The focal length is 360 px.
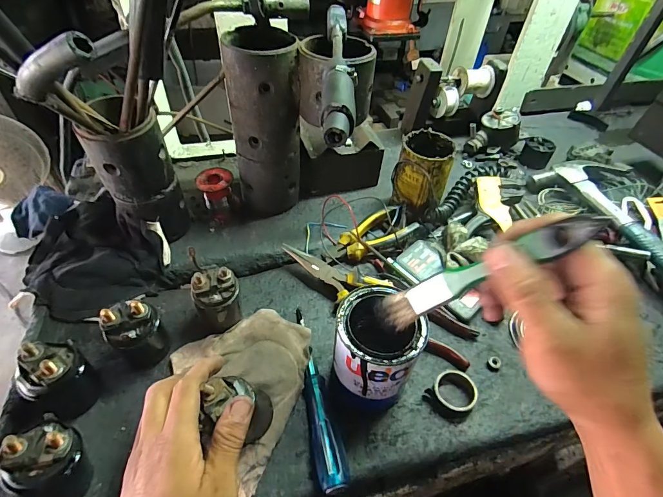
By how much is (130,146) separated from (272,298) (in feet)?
0.769

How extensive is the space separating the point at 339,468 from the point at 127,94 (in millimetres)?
391

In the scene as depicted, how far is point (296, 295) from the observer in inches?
18.47

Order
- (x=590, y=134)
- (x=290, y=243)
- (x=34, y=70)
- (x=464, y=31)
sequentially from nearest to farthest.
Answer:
(x=34, y=70)
(x=290, y=243)
(x=590, y=134)
(x=464, y=31)

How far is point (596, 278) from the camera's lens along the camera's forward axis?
0.201 metres

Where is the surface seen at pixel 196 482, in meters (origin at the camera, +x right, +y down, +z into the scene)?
(-0.091, 0.158, 0.244)

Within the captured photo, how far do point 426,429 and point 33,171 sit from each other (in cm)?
191.1

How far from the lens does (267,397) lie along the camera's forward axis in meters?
0.367

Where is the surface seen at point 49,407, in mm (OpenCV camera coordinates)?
(-280, 158, 359)

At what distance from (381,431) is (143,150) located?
1.268ft

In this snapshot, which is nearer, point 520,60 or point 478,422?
point 478,422

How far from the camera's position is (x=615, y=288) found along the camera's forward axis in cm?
19.7

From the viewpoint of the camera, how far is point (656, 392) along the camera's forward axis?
41.3cm

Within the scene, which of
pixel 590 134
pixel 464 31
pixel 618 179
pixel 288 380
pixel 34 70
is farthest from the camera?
pixel 464 31

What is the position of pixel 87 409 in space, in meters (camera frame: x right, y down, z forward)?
(-0.245, 0.161, 0.363)

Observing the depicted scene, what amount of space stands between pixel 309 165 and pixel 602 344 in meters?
0.432

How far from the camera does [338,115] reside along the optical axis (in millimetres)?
292

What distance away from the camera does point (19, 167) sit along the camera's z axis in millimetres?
1474

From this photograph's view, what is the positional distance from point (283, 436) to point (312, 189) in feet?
1.182

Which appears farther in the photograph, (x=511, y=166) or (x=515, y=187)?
(x=511, y=166)

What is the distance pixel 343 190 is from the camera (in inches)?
23.76

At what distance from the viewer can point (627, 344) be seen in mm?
192

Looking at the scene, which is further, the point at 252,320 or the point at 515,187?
the point at 515,187
